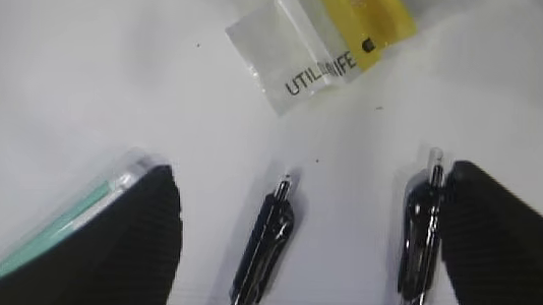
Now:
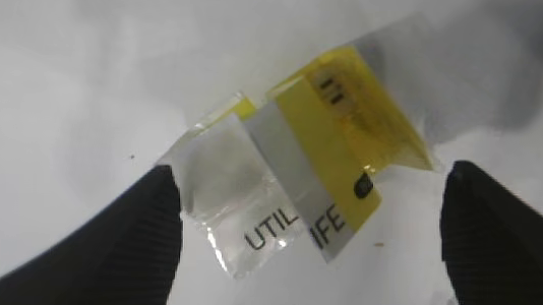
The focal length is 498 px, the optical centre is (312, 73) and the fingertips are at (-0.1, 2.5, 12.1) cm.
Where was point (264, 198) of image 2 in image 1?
[299, 59]
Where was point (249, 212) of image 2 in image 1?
[288, 69]
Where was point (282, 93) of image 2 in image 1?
out of view
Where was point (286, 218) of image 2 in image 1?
[313, 74]
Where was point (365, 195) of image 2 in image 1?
[369, 51]
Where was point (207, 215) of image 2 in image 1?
[259, 67]
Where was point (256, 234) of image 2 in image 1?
[293, 84]
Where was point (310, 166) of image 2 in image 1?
[333, 23]
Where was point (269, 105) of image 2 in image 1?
out of view
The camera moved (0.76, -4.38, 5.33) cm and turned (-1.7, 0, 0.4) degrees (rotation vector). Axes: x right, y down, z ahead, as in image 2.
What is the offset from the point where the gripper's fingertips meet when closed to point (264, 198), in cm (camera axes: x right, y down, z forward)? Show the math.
Match in image 1: (299, 59)
Lens distortion: small
Without the rotation = (299, 59) rotated by (1.7, 0, -0.4) degrees = (299, 44)
Disparity in y = 44 - 198 = -154 px
Pixels from centre = 44 - 73 = -29 px
Depth = (focal length * move down - pixels from centre * move ahead) / disparity = (498 * (-4.38) - (-29) * 5.33) / (-154) = (-2181.24 - (-154.57)) / (-154) = -2026.67 / (-154) = 13.2 cm
Right of the camera = (x - centre x) * depth / focal length = (264 - 312) * 13.2 / 498 = -1.3 cm
Down from the camera = (y - centre y) * depth / focal length = (198 - 73) * 13.2 / 498 = 3.3 cm
From the fingertips = (right, down, depth) - fingertips = (-1.3, 3.3, 13.2) - (-0.1, 2.5, 12.1) = (-1.2, 0.8, 1.1) cm
Would closing now pinch that exact spot? maybe
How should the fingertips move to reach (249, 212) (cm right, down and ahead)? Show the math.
Match in image 1: (288, 69)
Lens distortion: small
Without the rotation = (288, 69) rotated by (1.7, 0, -0.4) degrees = (288, 54)
Disparity in y = 54 - 212 = -158 px
Pixels from centre = 54 - 73 = -19 px
Depth = (focal length * move down - pixels from centre * move ahead) / disparity = (498 * (-4.38) - (-19) * 5.33) / (-158) = (-2181.24 - (-101.27)) / (-158) = -2079.97 / (-158) = 13.2 cm
Right of the camera = (x - centre x) * depth / focal length = (249 - 312) * 13.2 / 498 = -1.7 cm
Down from the camera = (y - centre y) * depth / focal length = (212 - 73) * 13.2 / 498 = 3.7 cm
From the fingertips = (right, down, depth) - fingertips = (-1.7, 3.7, 13.2) - (-0.1, 2.5, 12.1) = (-1.6, 1.2, 1.1) cm
Would closing now pinch that exact spot? maybe
